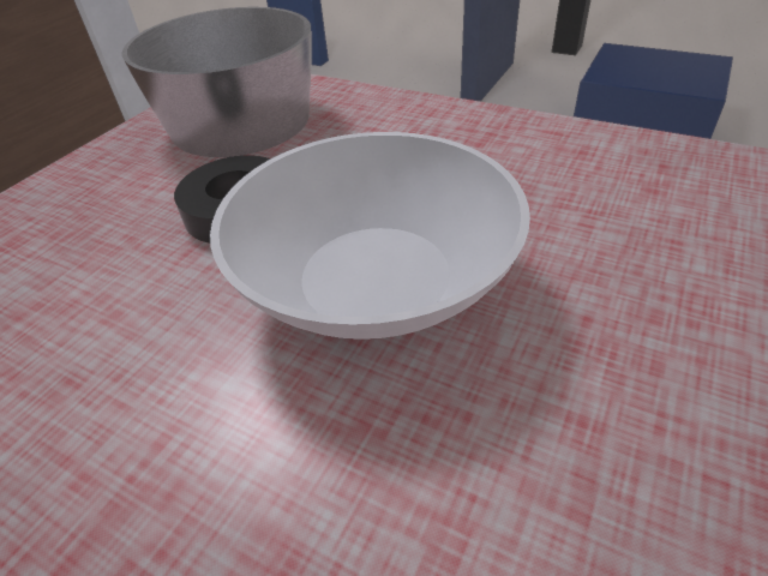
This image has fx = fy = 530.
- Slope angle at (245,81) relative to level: 82°
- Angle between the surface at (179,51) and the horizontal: 80°
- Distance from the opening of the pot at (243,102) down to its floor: 5.8 centimeters
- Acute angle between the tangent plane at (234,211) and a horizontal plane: 71°
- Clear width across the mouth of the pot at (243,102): 12.7 centimeters
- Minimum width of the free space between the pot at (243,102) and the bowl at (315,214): 9.0 centimeters
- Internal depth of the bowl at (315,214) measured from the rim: 4.1 centimeters
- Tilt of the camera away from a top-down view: 46°
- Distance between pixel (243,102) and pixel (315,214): 11.7 centimeters
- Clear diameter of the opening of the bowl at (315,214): 13.7 centimeters
